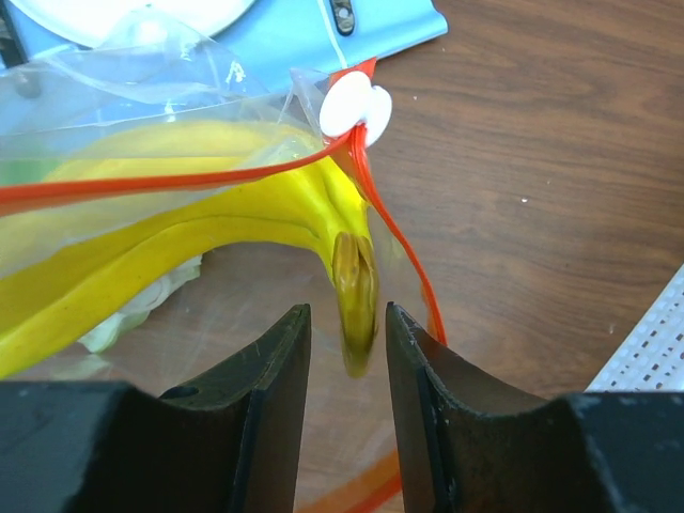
[request] Which of the banana located at (310, 207) or the white slider located at (353, 102) could the wrist camera touch with a shorter straight move?
1: the banana
2: the white slider
[reply] 2
[request] Compared with the white slider located at (353, 102), does the banana located at (310, 207) need the focus ring turned more toward minimum focus?
1: no
2: yes
[reply] 1
